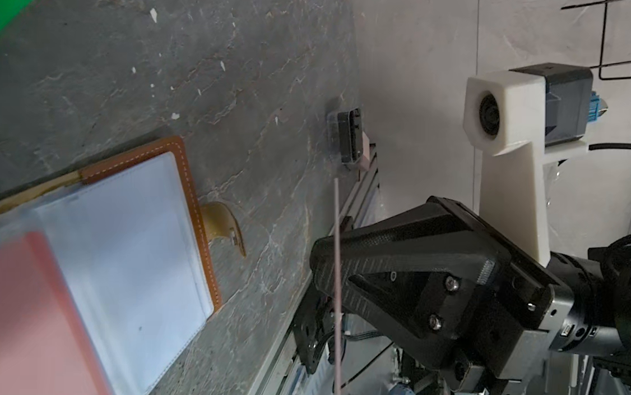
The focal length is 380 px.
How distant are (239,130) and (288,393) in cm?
22.6

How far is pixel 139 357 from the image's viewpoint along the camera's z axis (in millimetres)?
179

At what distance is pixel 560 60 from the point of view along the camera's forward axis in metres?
0.535

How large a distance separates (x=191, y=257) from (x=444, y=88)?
52.4 centimetres

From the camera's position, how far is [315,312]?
382 millimetres

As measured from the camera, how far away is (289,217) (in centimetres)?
35.1

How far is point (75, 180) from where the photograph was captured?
6.34 inches

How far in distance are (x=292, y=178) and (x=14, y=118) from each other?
232 millimetres

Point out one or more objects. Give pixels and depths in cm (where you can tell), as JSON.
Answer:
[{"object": "thin card", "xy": [337, 264]}, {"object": "open card holder", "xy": [153, 240], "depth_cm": 18.8}, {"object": "grey floor", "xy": [212, 37], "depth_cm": 24.7}]

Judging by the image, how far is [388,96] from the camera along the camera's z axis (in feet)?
2.116

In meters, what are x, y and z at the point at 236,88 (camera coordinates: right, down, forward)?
(-0.054, -0.071, 0.271)

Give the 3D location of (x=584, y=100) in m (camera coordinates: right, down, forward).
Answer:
(0.119, -0.040, 0.159)

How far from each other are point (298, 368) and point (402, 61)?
46.8 centimetres

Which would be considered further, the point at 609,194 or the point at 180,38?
the point at 609,194

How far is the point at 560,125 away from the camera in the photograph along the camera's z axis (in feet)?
0.530

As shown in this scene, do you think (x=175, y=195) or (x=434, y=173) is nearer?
(x=175, y=195)

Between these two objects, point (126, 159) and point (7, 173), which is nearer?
point (7, 173)

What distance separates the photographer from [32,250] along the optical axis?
137 millimetres
